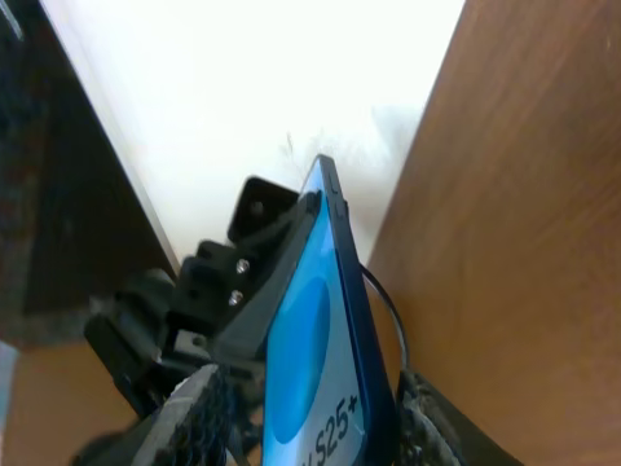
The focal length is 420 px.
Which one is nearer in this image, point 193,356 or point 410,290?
point 193,356

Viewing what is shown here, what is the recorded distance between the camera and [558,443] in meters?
0.362

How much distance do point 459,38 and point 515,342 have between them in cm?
31.0

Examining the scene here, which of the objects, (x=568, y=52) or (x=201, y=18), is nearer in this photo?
(x=568, y=52)

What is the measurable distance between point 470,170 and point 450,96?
0.088m

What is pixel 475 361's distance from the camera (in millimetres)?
487

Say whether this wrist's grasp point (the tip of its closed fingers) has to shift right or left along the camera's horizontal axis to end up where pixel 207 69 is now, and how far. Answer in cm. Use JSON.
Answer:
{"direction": "left", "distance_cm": 10.5}

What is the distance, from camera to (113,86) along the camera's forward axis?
0.426 m

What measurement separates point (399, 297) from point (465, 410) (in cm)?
22.3

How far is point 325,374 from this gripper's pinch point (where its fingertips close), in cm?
2.3

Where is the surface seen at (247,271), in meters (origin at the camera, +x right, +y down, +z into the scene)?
(-0.033, 0.020, 0.222)

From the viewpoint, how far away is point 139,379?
0.273m

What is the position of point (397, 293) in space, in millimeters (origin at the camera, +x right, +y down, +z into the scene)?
(150, 103, 718)

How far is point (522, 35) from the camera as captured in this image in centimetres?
33.8

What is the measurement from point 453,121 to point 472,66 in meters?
0.065

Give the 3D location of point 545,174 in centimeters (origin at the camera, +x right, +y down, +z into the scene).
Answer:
(18.9, -4.7, 33.5)

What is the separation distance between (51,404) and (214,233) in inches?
26.87

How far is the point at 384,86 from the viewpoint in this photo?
19.11 inches

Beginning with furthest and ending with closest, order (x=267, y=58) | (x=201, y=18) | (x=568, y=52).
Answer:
1. (x=267, y=58)
2. (x=201, y=18)
3. (x=568, y=52)

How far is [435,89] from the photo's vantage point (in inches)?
19.43

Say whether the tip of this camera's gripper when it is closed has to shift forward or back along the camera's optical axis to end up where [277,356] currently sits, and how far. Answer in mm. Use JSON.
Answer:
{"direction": "forward", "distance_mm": 75}

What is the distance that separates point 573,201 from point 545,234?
4.3cm

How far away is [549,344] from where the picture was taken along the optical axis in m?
0.356

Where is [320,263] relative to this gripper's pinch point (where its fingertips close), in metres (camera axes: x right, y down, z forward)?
(0.003, -0.023, 0.060)

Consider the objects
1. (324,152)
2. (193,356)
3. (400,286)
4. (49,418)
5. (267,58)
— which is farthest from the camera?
(49,418)

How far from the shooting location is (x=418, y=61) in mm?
464

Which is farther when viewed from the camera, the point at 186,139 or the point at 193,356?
the point at 186,139
